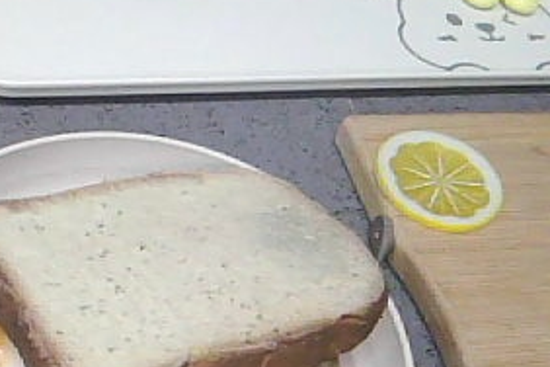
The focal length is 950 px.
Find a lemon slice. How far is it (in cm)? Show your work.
Pixel: (439, 180)
Edges: (376, 156), (499, 205)
Size in pixels = sqrt((499 - 376)^2 + (205 - 156)^2) = 132 px
Physical size: about 6.0 cm
Depth = focal length * physical size / size in pixels = 950 * 6.0 / 132 = 43.2 cm
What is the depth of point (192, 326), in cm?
30.8
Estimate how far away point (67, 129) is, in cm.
42.9
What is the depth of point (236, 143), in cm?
44.5
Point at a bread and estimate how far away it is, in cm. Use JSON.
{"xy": [149, 295], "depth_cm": 31.1}
